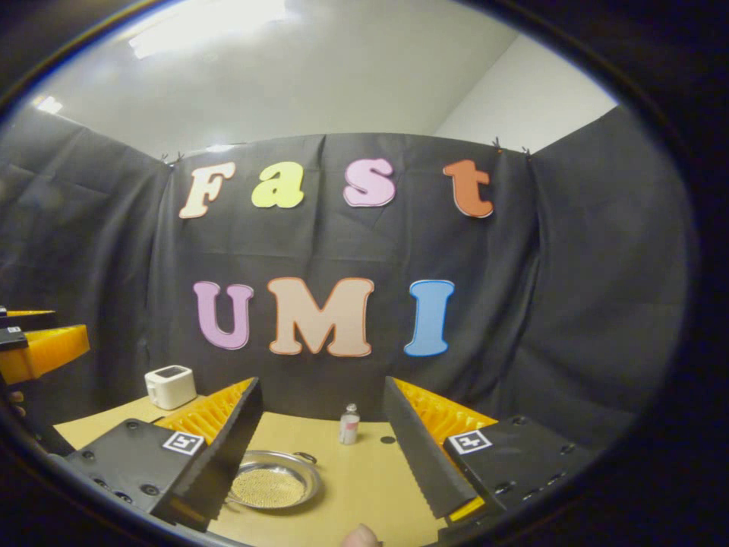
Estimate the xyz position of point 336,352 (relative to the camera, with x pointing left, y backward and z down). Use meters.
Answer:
(0.095, -0.829, 0.322)

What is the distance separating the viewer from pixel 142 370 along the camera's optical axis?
684mm

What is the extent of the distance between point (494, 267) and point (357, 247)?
537 millimetres

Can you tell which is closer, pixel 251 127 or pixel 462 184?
pixel 462 184

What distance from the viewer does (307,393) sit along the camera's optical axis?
2.677ft

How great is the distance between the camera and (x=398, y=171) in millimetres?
888

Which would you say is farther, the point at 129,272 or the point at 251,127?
the point at 251,127

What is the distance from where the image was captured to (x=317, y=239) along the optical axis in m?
0.857

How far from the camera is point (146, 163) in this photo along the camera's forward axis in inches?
28.49

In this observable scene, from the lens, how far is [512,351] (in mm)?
825

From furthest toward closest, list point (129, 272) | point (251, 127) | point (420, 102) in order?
1. point (251, 127)
2. point (420, 102)
3. point (129, 272)

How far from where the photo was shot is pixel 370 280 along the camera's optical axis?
2.791 feet

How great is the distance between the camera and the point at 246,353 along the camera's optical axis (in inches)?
32.00

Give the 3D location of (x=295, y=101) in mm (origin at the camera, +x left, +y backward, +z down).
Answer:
(440, -1351, -1476)

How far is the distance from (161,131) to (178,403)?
2.423 meters

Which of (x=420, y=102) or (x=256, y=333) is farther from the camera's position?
(x=420, y=102)

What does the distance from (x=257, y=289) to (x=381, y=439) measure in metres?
0.784

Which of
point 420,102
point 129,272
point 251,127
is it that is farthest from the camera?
point 251,127

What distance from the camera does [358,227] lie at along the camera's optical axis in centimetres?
86.5

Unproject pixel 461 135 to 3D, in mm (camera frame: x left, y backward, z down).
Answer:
(-696, -1315, -1039)

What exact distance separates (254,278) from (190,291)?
0.303 m

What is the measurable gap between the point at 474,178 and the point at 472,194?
95 mm

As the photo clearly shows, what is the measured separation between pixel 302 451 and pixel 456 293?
0.814m
